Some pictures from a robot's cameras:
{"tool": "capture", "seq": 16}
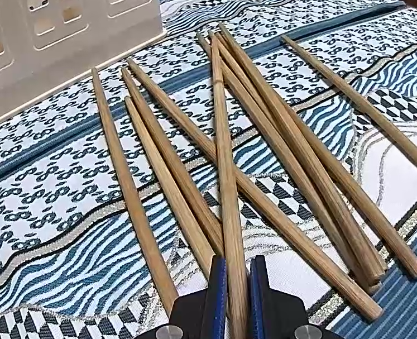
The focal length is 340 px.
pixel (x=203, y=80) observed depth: 239 millimetres.
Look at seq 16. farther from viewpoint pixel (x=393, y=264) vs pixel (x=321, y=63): Pixel (x=321, y=63).
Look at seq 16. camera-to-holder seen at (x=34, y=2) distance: 194 millimetres.
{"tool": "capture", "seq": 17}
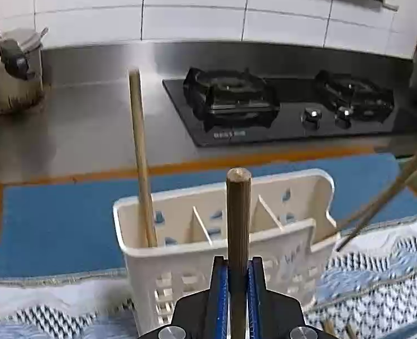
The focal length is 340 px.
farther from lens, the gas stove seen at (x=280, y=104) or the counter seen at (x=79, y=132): The gas stove.
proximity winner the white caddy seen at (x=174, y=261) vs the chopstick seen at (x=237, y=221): The chopstick.
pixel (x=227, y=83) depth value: 879 millimetres.
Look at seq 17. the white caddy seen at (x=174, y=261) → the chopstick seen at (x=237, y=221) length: 137 millimetres.
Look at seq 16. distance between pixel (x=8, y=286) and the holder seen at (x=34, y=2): 178 millimetres.
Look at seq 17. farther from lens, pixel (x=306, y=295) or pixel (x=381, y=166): Pixel (x=381, y=166).
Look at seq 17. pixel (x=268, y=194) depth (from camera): 311 millimetres.
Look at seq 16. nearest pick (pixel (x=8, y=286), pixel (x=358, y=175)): Pixel (x=8, y=286).
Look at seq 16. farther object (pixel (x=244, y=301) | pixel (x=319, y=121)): Pixel (x=319, y=121).
